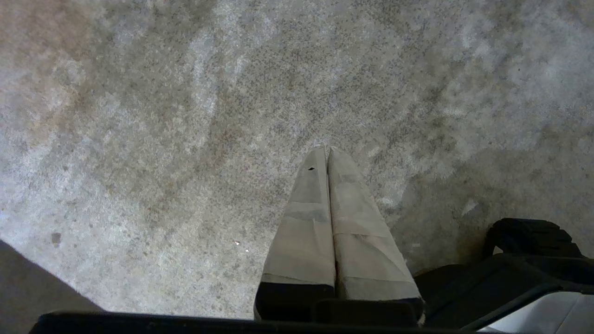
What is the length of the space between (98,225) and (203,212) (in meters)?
0.20

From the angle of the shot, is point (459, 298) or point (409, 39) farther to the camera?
point (409, 39)

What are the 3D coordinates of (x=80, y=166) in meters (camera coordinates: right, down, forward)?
(-0.389, -0.010, 0.532)

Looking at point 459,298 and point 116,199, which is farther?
point 116,199

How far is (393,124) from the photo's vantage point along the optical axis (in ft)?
1.64

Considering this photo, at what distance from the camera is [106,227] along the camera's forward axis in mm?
553

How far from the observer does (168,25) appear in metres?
0.48

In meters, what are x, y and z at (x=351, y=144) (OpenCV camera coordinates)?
(0.092, -0.048, 0.508)

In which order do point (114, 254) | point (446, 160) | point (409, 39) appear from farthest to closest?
1. point (114, 254)
2. point (446, 160)
3. point (409, 39)

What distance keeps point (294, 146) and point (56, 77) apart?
421mm

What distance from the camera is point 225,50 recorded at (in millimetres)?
486

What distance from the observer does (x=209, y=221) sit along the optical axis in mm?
544

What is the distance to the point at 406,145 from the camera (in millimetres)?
506

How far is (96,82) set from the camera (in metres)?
0.50

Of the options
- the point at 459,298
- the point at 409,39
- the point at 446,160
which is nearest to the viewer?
the point at 459,298

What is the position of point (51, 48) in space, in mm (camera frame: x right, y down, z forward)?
(-410, -208, 495)

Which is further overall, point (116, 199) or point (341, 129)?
point (116, 199)

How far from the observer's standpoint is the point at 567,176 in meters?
0.51

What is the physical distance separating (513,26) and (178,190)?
2.011 feet

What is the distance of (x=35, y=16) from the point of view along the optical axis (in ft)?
1.59

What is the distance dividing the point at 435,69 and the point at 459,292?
0.34 meters

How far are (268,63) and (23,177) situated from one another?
49.1cm

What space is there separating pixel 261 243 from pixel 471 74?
0.46m
